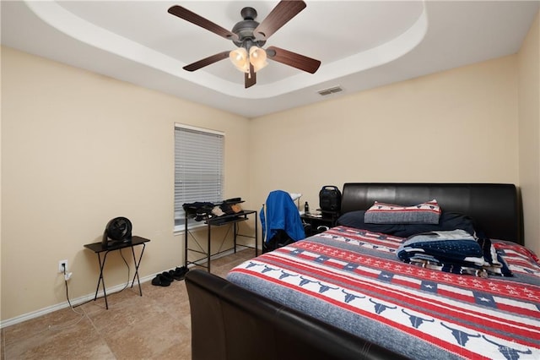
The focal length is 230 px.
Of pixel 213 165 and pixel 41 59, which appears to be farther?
pixel 213 165

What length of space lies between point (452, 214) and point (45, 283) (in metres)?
3.96

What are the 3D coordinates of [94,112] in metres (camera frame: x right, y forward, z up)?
(-1.94, 2.54, 0.74)

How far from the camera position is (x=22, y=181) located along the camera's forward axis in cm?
212

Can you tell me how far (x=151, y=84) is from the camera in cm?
285

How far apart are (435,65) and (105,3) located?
10.2 feet

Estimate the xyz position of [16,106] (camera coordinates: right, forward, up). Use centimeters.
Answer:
(-230, 208, 67)

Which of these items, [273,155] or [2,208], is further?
[273,155]

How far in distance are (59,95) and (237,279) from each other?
2.60 metres

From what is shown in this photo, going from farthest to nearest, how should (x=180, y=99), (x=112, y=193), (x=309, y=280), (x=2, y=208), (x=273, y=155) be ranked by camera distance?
(x=273, y=155), (x=180, y=99), (x=112, y=193), (x=2, y=208), (x=309, y=280)

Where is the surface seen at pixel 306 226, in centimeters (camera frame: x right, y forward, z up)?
(51, 322, -64)

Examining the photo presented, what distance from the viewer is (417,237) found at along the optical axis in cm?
171

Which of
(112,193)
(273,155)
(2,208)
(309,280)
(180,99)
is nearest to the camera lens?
(309,280)

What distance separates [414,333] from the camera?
78cm

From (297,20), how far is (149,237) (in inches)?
118

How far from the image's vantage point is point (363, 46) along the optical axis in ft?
7.98

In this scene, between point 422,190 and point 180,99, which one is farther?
point 180,99

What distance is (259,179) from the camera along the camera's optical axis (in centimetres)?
430

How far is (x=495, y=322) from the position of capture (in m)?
0.84

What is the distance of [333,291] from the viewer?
1064mm

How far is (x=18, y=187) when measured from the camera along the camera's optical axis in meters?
2.10

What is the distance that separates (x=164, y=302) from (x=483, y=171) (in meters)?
3.56

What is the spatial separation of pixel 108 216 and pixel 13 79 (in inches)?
59.8
